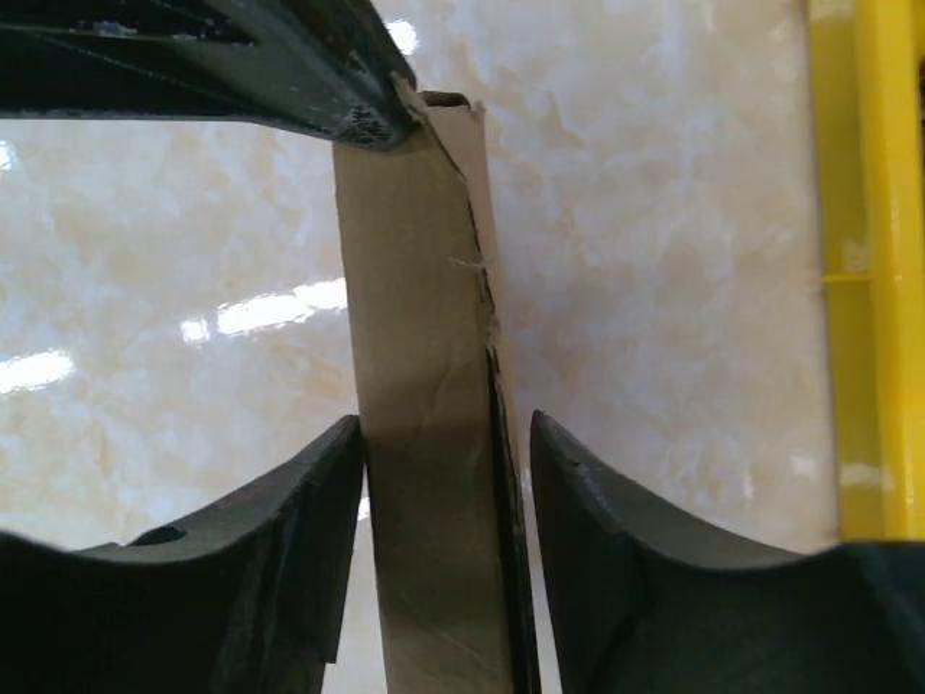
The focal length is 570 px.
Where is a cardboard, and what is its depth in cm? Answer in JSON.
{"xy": [412, 203], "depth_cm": 12.0}
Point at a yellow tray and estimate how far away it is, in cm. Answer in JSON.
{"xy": [865, 42], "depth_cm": 18.5}
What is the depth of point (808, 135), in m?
0.242
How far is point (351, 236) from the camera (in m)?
0.125
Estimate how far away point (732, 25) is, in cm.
23.9
